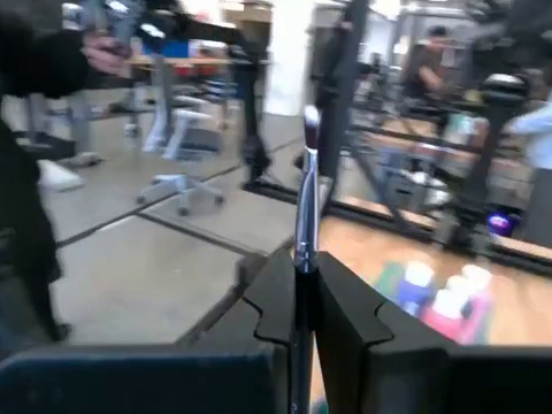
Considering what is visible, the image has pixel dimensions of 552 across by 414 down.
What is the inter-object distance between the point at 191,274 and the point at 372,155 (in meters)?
1.282

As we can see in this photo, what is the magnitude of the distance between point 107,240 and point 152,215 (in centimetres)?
44.3

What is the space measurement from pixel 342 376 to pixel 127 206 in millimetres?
3029

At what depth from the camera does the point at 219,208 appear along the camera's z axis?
9.901 feet

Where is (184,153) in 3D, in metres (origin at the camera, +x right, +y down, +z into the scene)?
(-0.675, -0.395, 2.741)

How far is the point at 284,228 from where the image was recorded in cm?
282.2

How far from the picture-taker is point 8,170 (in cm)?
25.0

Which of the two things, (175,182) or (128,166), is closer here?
(175,182)

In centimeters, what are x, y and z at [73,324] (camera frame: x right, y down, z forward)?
(-93.1, 54.0, 169.1)

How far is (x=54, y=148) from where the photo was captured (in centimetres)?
326.5

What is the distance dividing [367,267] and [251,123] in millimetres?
525

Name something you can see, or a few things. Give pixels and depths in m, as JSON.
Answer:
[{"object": "metal ferrule", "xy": [304, 235], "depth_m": 0.098}, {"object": "thin brush", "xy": [305, 197], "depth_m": 0.100}]

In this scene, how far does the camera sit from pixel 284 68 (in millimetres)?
5959

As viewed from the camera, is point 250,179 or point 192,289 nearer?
point 250,179

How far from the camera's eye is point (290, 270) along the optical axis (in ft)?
0.296

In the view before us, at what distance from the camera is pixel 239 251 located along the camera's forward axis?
245.2cm

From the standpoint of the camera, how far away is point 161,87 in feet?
8.581

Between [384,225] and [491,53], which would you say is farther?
[384,225]
